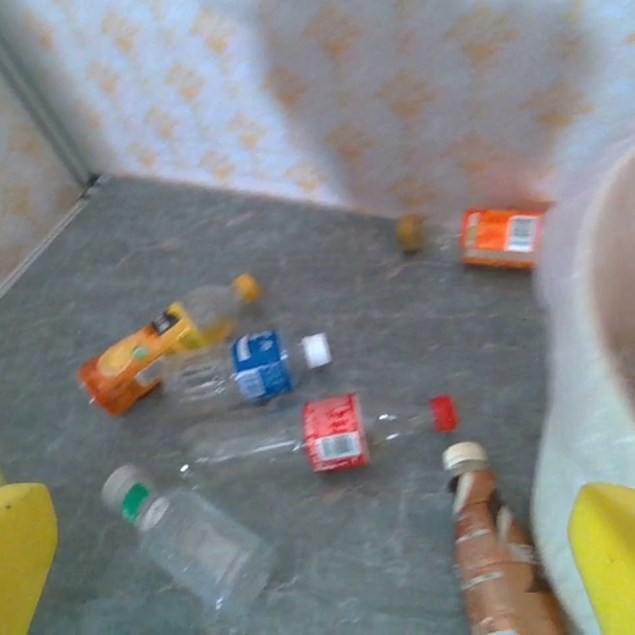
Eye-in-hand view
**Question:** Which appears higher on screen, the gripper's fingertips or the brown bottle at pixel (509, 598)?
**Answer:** the gripper's fingertips

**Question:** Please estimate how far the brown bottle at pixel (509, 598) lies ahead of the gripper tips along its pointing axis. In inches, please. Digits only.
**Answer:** 5.8

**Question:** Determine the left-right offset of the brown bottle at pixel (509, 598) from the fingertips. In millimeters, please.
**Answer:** 128 right

